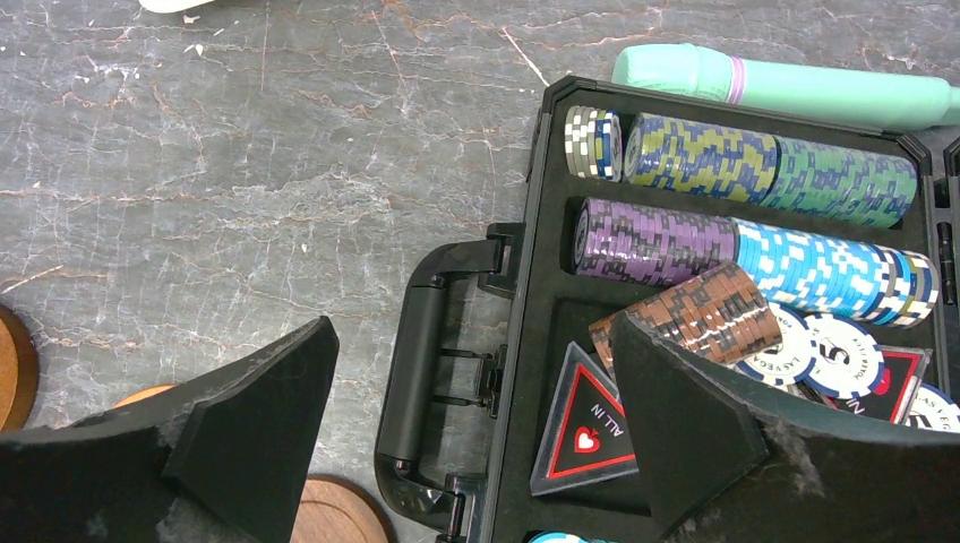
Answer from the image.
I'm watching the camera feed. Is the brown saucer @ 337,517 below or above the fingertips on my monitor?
below
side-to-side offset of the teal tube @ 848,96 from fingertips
right by 224 mm
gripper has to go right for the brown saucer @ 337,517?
no
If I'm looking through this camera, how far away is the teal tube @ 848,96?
291 mm
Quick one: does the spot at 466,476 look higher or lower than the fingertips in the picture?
lower
